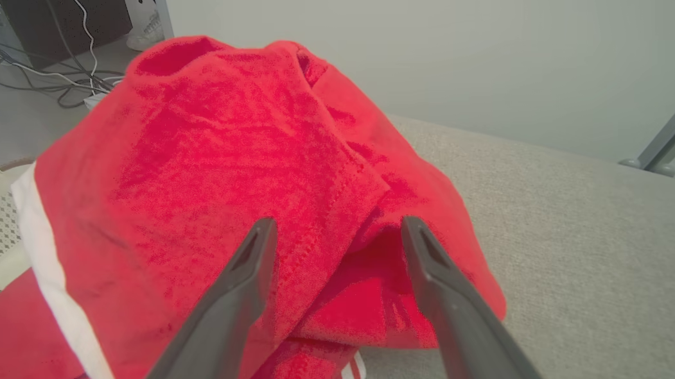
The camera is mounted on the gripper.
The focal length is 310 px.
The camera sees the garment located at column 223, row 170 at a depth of 0.13 meters.
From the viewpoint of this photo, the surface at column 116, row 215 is 0.13 meters away.
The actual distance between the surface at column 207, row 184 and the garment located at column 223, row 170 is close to 0.01 meters.
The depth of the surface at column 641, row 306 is 0.18 meters.
